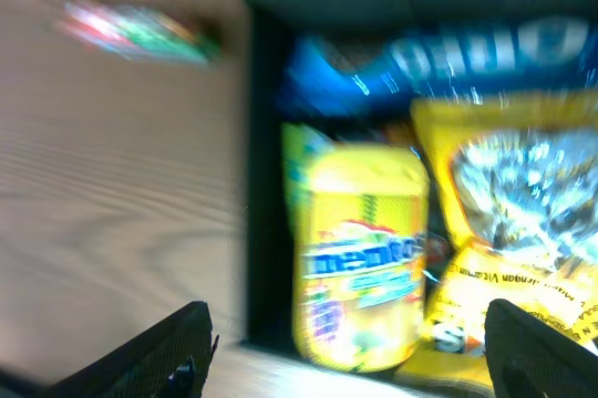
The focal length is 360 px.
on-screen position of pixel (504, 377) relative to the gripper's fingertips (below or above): below
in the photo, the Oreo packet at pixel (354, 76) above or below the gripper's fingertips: above
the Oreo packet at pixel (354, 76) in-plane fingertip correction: 5 millimetres right, then 50 millimetres up
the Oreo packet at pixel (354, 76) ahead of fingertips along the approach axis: 127 millimetres
